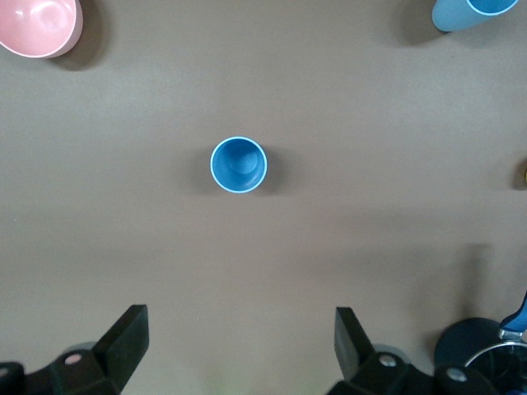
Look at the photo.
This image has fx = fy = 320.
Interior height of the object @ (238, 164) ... 0.10m
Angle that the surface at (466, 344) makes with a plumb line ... 8 degrees
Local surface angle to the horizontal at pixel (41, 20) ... 7 degrees
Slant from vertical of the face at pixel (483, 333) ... 6 degrees
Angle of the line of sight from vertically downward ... 11 degrees
